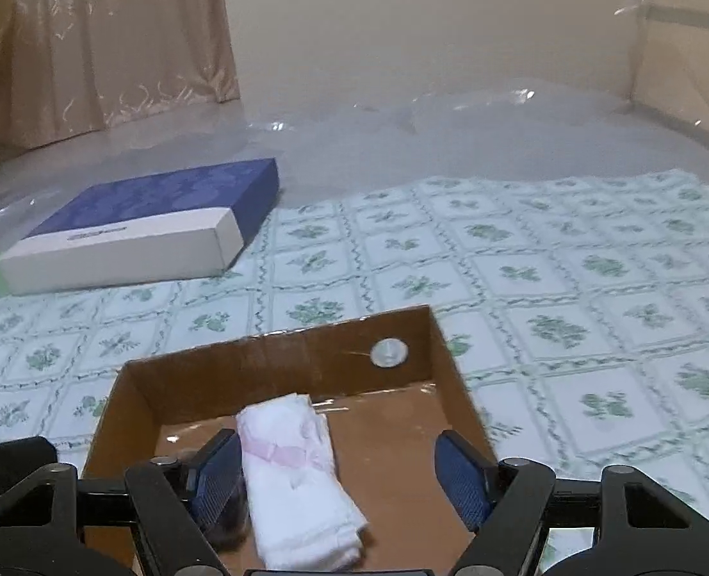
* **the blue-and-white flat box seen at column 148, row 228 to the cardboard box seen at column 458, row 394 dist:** 413 millimeters.
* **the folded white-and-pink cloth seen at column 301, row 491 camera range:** 242 millimeters.
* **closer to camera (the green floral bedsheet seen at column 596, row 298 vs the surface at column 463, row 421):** The surface at column 463, row 421.
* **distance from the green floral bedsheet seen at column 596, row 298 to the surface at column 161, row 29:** 2009 millimeters.
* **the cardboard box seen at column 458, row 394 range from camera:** 257 millimeters.
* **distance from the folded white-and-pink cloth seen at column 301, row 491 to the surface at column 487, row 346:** 189 millimeters.
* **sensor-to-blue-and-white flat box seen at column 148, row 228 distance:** 516 millimeters.
